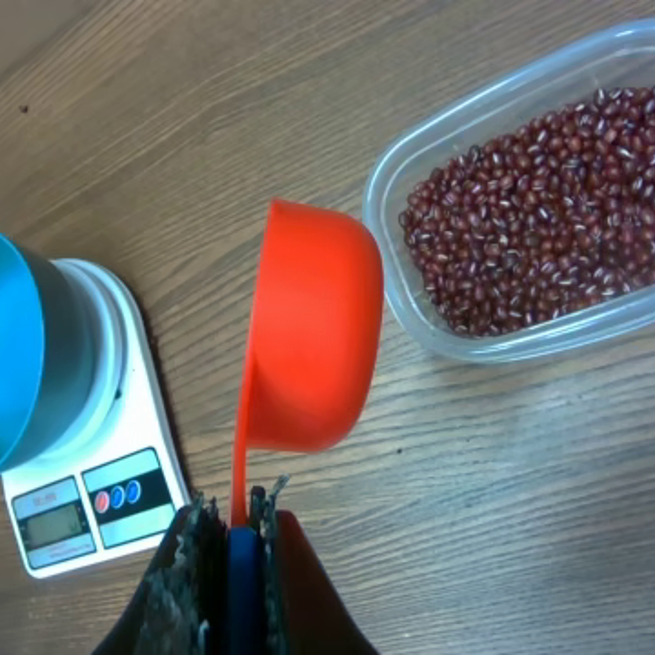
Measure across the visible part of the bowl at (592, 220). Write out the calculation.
Physical span ≈ 12.2 cm
Edge pixels: (521, 69), (642, 326)
Apparent span = √((642 - 521)² + (326 - 69)²) = 284 px
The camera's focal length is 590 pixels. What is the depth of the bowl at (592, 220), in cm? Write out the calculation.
Distance from the camera = focal length · physical span / apparent span = 590 · 12.2 / 284 = 25.3 cm
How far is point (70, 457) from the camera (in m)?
0.417
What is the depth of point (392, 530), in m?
0.332
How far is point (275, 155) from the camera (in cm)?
39.6
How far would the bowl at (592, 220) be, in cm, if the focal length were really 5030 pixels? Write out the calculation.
Distance from the camera = focal length · physical span / apparent span = 5030 · 12.2 / 284 = 216.1 cm
